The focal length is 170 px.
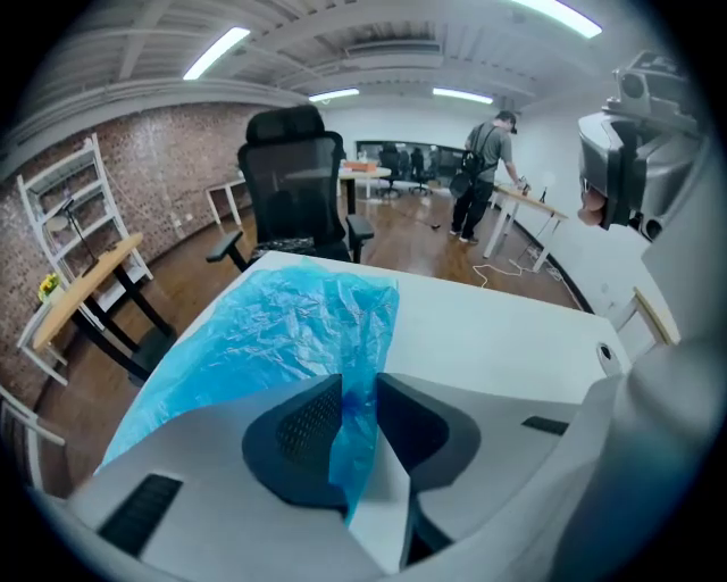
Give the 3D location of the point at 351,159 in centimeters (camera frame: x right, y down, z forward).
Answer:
(-24.2, -394.0, 461.9)

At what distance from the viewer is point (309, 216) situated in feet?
2.709

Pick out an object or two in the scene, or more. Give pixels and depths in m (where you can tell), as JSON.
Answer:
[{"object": "table", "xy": [501, 341], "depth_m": 0.132}, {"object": "garbage bag", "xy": [274, 341], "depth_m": 0.125}, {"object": "chair", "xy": [292, 183], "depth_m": 0.727}, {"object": "person", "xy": [477, 183]}]

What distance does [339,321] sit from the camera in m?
0.136

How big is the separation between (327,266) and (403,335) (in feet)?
0.416

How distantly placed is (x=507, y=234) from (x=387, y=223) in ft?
6.812

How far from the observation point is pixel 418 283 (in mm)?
192

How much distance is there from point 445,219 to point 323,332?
3.079m

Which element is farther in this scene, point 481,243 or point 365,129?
point 365,129

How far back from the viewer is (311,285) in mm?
165

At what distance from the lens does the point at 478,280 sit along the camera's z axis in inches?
54.91

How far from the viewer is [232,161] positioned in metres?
2.557

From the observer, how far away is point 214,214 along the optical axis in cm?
254.8

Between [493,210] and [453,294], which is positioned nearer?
[453,294]

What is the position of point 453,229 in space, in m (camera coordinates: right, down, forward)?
(1.306, -0.795, 2.136)

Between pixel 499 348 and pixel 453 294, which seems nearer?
pixel 499 348

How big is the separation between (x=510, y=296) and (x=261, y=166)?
996 millimetres

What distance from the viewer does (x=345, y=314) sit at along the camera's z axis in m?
0.141
